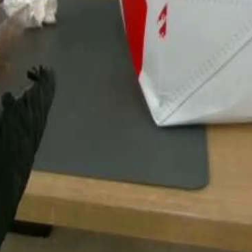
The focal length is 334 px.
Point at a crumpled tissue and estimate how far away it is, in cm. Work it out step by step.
Position in the image: (31, 7)
Edge pixels: (4, 9), (57, 9)
Span in pixels = 57 - 4 = 53 px
Real span ~ 7.1 cm
Distance from the camera = focal length * real span / span in pixels = 334 * 7.1 / 53 = 44.7 cm
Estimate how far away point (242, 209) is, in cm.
25.7
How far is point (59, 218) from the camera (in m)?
0.25
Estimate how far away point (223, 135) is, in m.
0.32
